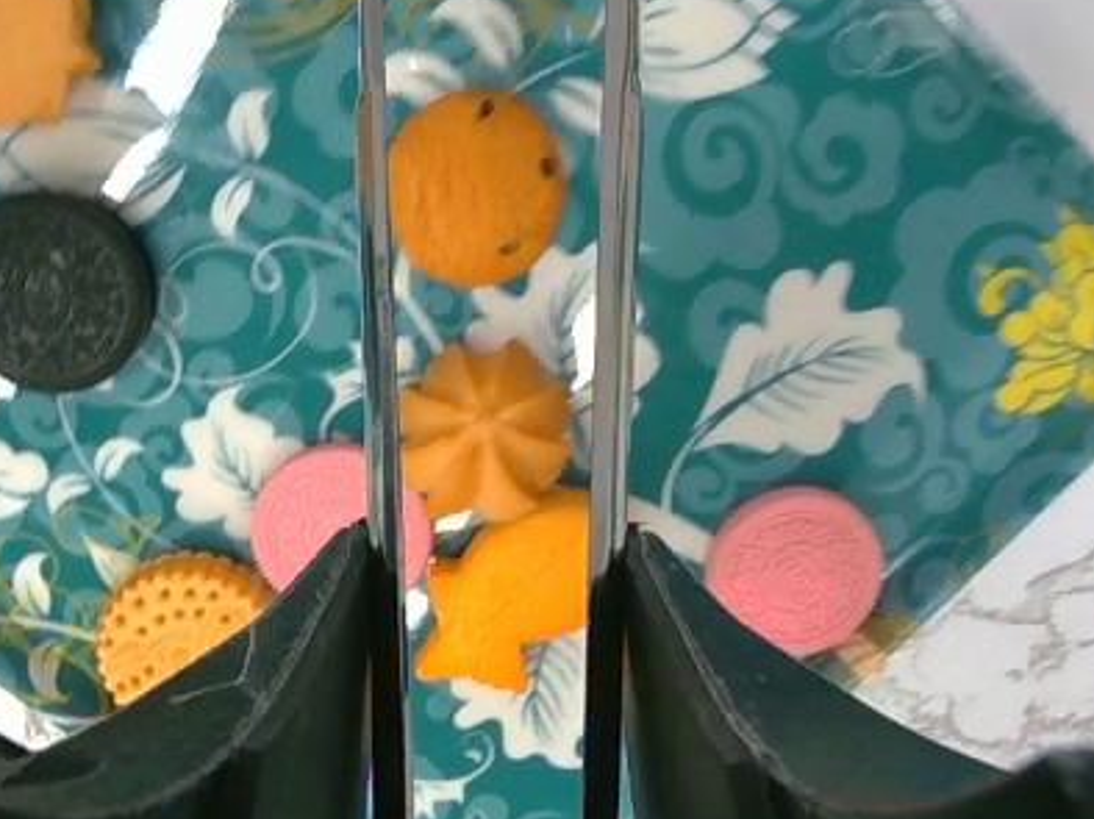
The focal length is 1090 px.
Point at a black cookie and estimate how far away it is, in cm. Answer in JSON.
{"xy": [45, 270], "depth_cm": 23.7}
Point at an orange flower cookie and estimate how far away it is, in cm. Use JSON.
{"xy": [481, 423], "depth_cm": 24.3}
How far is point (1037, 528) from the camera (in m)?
0.280
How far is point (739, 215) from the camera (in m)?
0.253
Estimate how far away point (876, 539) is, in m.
0.268
